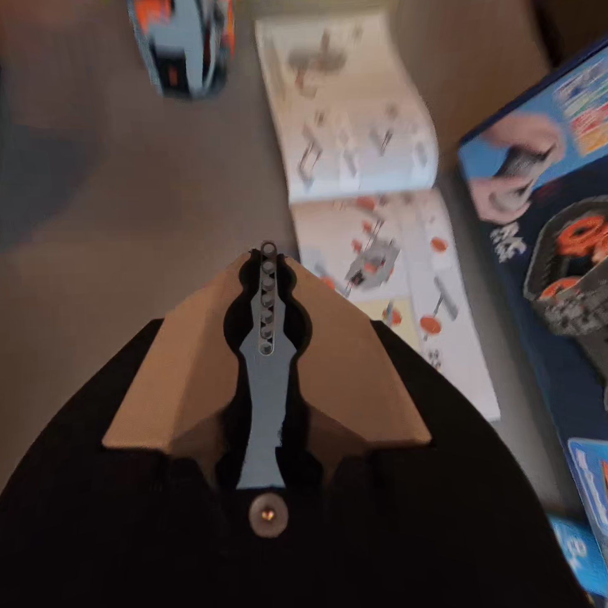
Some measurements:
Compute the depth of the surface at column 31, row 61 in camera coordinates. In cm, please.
25.0
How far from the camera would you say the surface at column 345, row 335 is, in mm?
92
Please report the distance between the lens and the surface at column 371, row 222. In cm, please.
26.5
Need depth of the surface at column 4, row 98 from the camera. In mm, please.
242
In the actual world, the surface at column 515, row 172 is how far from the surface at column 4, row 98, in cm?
40.0
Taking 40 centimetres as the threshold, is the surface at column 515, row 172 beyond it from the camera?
nope
